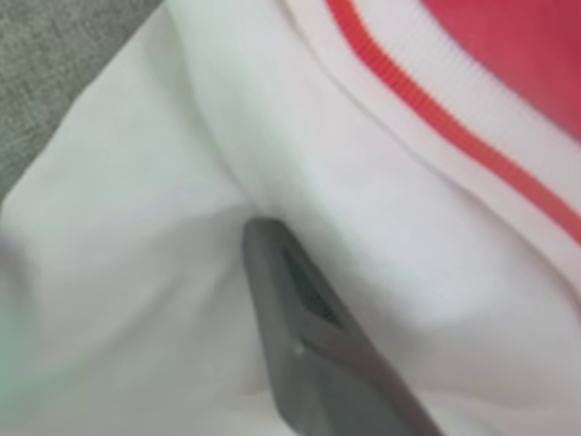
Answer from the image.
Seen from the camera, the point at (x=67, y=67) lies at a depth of 4 inches.
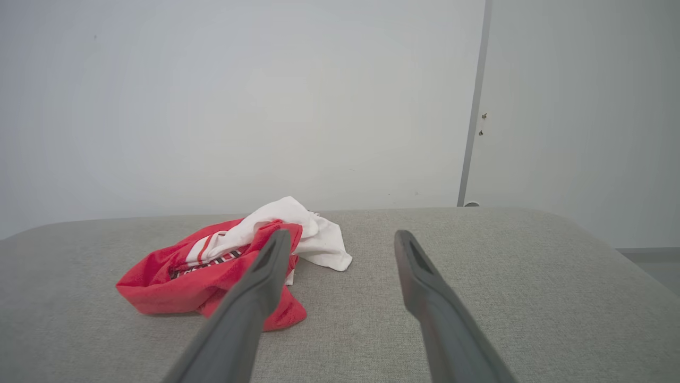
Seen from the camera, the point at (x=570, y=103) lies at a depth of 23 inches.
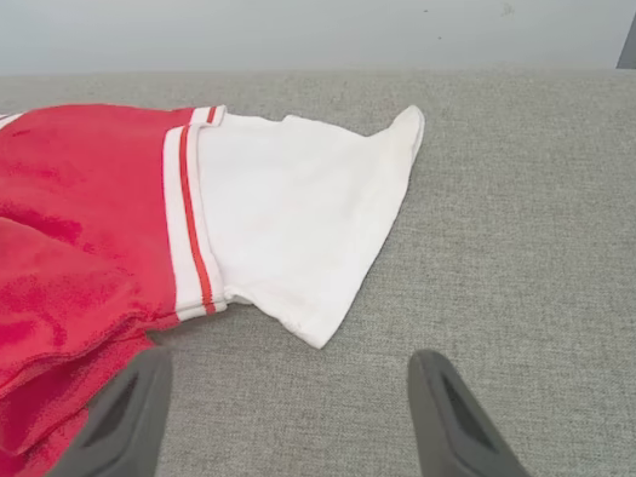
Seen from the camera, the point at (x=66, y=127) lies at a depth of 12 inches.
